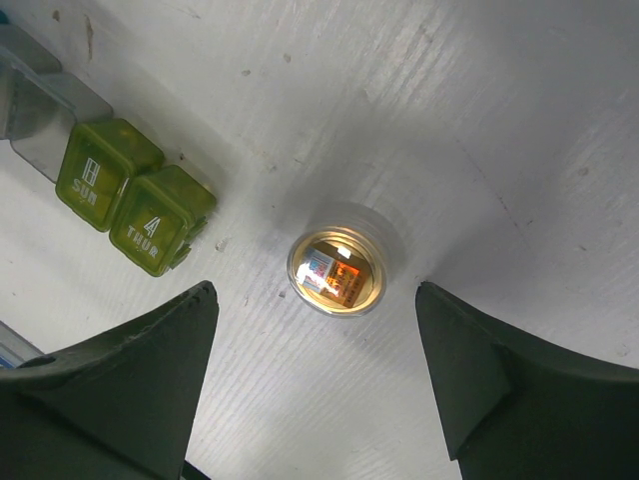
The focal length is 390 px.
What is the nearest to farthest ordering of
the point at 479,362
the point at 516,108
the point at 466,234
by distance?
the point at 479,362
the point at 516,108
the point at 466,234

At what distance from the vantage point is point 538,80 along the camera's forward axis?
0.110 m

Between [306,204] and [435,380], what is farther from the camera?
[306,204]

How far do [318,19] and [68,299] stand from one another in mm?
222

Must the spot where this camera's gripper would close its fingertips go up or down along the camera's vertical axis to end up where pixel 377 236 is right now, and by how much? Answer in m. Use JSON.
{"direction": "up", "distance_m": 0.020}

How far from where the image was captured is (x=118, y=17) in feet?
0.476

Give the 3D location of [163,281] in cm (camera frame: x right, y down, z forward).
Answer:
(-8.2, 2.0, 20.1)

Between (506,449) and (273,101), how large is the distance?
0.124 metres

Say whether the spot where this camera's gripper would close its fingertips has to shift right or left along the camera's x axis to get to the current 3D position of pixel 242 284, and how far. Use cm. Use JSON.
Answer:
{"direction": "left", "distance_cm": 3.6}

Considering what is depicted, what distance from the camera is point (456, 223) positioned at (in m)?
0.136

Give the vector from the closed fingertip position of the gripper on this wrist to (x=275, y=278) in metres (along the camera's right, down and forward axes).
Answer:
(-0.019, -0.002, 0.026)

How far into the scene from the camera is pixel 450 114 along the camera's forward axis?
12.2 cm

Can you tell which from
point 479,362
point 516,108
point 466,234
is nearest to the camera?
point 479,362

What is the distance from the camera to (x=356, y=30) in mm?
120

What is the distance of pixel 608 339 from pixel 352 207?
4.01 inches

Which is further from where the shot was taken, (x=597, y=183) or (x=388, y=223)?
(x=388, y=223)

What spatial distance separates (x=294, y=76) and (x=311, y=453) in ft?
0.659

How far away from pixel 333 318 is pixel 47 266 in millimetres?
181

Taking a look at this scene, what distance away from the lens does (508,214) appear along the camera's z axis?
0.129 m

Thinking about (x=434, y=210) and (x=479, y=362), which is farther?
(x=434, y=210)

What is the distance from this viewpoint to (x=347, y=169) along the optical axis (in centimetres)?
14.1

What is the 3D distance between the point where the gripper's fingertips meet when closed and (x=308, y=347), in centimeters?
5.0

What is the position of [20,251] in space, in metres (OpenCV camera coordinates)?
(-0.183, 0.005, 0.234)

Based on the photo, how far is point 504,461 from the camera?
81mm

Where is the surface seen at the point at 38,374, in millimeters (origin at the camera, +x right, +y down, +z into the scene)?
(-44, 21, 60)

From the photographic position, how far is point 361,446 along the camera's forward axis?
206 millimetres

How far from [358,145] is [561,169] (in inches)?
2.52
